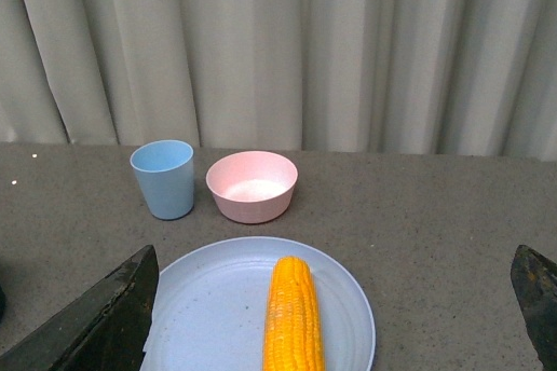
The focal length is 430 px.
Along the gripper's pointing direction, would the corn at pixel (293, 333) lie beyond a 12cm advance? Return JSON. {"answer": true}
